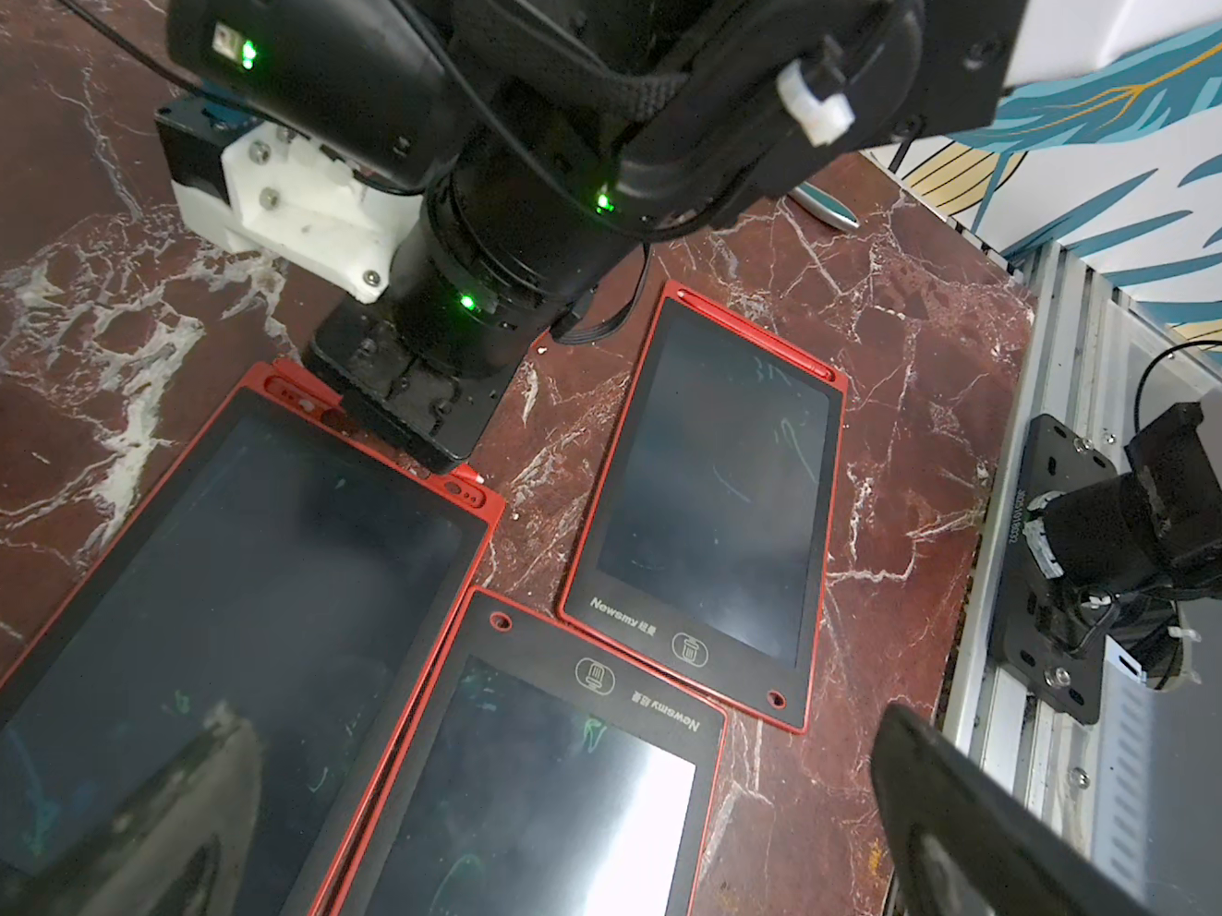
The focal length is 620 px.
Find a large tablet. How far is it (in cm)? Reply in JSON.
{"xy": [150, 793], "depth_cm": 7.5}
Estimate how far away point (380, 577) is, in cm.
29.1
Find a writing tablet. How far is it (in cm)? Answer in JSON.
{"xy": [538, 828], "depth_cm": 26.8}
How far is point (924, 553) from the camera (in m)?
0.397
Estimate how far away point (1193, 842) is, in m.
0.363
